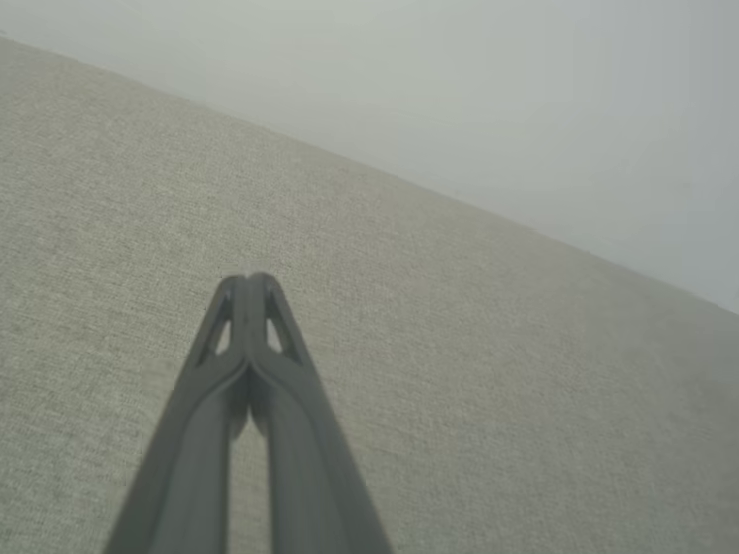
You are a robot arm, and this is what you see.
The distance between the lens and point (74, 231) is 0.234 m.
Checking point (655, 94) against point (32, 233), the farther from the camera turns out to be point (655, 94).
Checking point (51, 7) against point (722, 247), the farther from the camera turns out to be point (722, 247).
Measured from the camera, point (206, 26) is 0.551 m away.
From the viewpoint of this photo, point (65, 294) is 0.205 m away.
